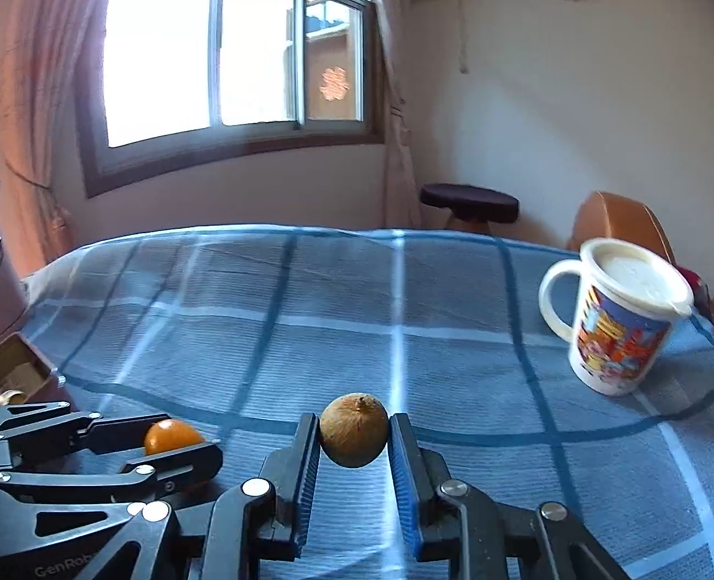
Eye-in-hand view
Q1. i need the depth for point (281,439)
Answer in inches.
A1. roughly 6.8 in

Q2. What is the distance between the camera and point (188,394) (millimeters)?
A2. roughly 203 mm

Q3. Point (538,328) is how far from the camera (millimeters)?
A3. roughly 261 mm

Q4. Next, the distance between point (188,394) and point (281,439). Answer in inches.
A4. roughly 3.2 in

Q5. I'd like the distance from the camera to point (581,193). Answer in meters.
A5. roughly 1.736 m

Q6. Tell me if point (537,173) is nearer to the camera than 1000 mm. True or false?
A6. false

